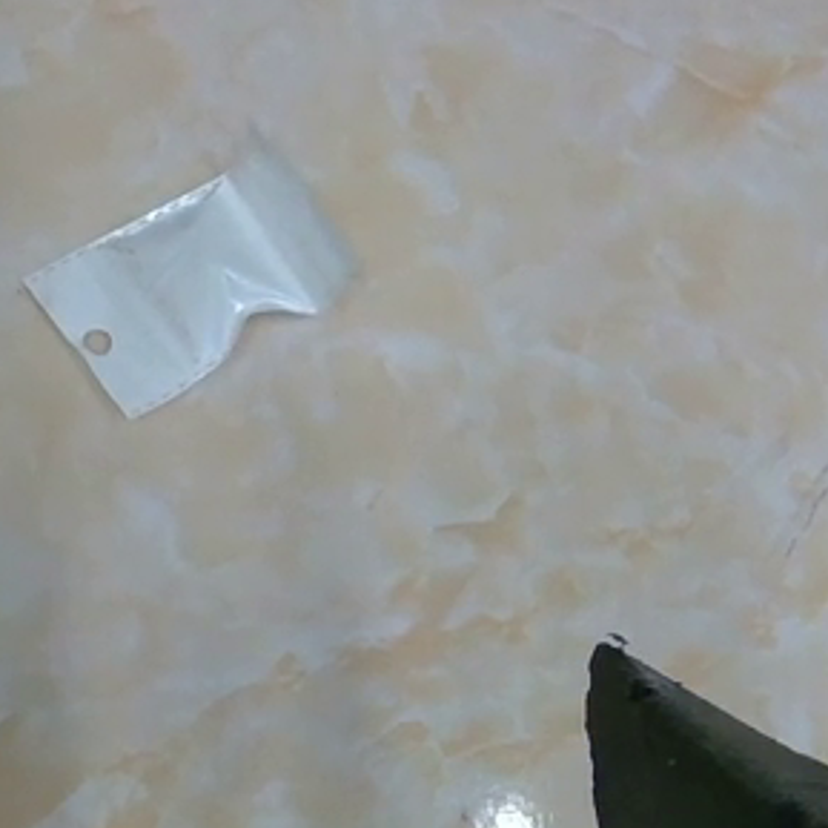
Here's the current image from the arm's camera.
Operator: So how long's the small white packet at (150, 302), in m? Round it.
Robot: Roughly 0.08 meters.
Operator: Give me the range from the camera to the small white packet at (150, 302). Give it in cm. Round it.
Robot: Roughly 30 centimeters.
